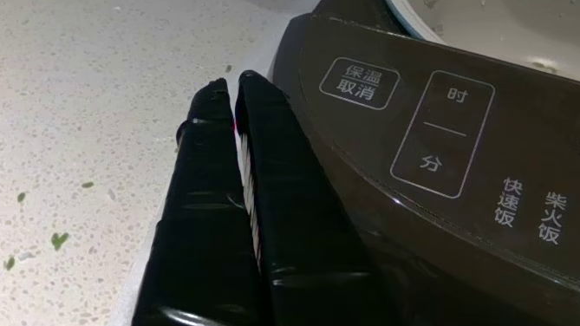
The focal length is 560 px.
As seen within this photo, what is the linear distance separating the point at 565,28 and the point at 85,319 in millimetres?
372

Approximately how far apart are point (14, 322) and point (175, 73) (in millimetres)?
242

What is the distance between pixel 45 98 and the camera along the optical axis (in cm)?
43.1

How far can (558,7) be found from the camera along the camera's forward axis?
1.344ft

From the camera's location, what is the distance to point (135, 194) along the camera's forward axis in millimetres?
380

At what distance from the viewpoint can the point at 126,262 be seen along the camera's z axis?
34.4 cm

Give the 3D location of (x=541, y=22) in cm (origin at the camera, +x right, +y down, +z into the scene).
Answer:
(17.3, -10.0, 41.7)

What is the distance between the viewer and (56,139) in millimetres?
404

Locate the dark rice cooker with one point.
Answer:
[505,169]

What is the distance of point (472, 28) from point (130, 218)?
271 mm

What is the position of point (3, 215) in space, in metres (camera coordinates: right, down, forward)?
(-0.191, 0.036, 0.353)

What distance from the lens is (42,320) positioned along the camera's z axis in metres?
0.312

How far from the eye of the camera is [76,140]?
40.5 centimetres

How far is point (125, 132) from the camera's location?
41.8cm

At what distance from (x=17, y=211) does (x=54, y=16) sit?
235mm
